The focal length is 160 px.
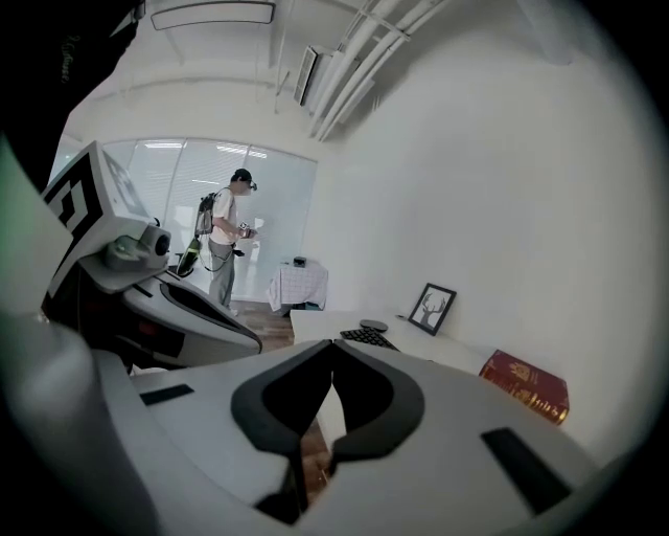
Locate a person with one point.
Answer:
(224,247)

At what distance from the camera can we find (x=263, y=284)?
2.38 m

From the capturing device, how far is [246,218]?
2148 mm

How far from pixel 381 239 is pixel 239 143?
2613 mm

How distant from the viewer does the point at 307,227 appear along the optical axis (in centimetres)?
242.8

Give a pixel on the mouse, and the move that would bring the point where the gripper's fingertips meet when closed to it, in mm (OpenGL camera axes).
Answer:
(372, 326), offset (138, -172, -443)

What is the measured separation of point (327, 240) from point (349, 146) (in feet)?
4.42

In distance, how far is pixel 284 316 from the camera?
2.07 meters

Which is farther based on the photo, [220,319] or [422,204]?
[422,204]

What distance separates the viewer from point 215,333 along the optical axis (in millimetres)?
78

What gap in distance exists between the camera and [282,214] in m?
2.35

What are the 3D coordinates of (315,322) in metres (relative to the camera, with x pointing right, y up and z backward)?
(-0.076, -0.204, -0.533)

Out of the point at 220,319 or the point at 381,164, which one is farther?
the point at 381,164

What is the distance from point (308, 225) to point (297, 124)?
5.886 feet

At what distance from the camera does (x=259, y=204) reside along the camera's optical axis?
7.195ft

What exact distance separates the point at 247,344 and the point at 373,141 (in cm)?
180.0

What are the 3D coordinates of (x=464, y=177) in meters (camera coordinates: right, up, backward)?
(0.581, 0.396, -0.548)

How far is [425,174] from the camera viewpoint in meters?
0.76

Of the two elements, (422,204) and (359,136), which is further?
(359,136)
